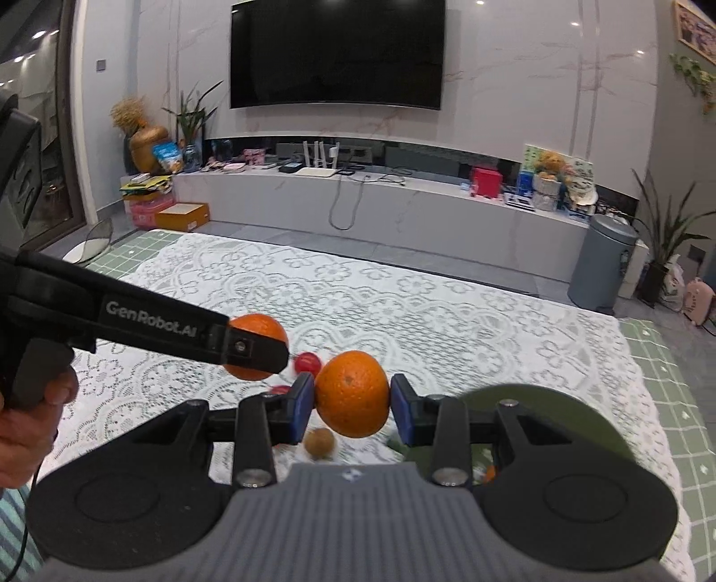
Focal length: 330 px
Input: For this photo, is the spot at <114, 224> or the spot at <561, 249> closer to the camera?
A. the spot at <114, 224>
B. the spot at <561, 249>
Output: B
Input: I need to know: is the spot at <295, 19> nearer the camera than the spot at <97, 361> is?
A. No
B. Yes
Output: A
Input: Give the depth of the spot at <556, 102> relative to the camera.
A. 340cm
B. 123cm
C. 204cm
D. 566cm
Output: B
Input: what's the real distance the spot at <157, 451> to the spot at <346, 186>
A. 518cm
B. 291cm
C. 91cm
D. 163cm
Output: D
